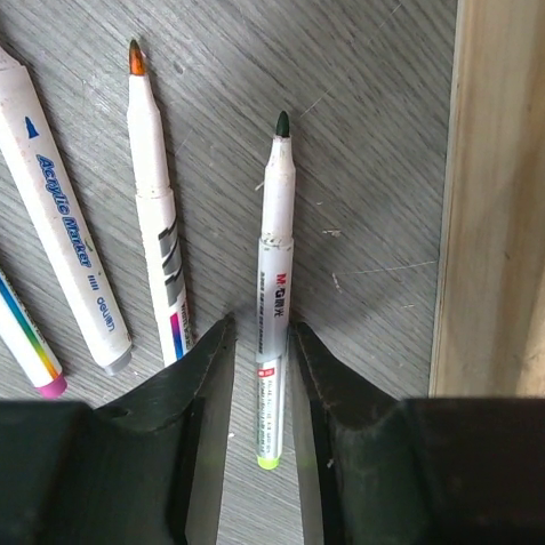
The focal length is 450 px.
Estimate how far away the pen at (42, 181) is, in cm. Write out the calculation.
True span ≈ 1.2 cm
Opposite edges: (20, 191), (65, 172)
Span in the image = √((65 - 20)² + (191 - 172)²) = 49 px
Distance from the camera = focal length × true span / span in the image = 450 × 1.2 / 49 = 11.0 cm
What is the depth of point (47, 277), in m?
0.138
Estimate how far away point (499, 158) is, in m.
0.093
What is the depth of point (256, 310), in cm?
14.6
